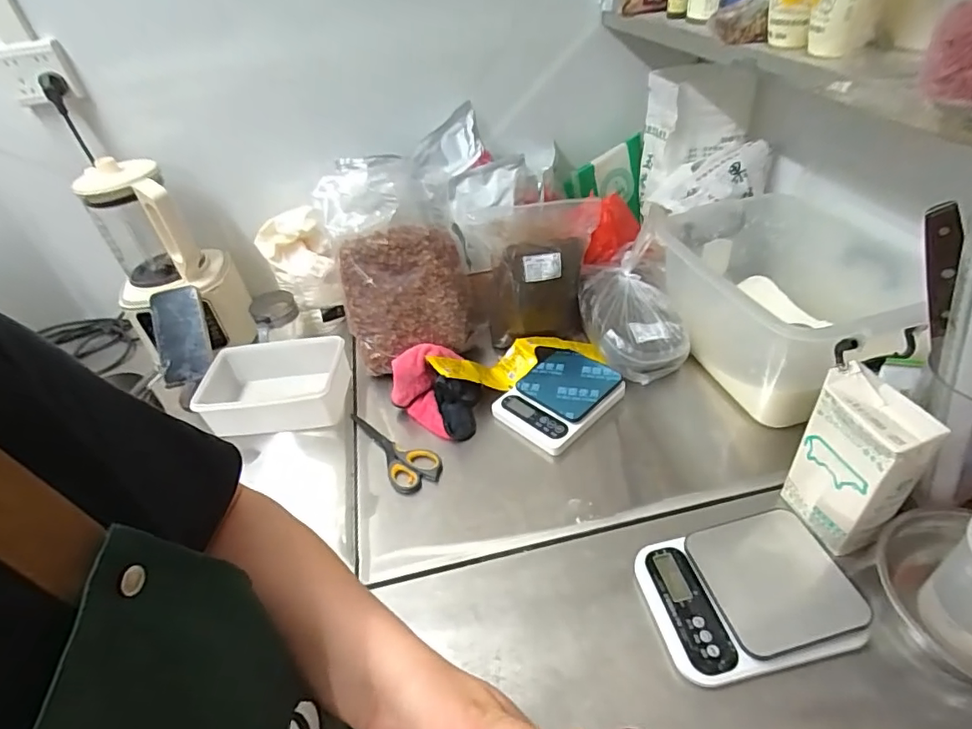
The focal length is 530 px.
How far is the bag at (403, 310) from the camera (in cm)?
89.0
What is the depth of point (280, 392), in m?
0.846
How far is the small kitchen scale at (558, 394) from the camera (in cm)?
82.7
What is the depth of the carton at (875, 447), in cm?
56.3
